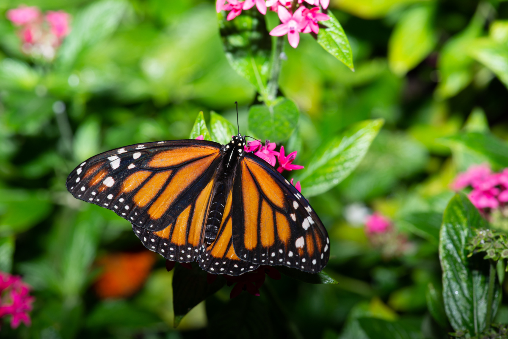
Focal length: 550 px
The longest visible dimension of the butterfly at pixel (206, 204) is 9.1 cm.
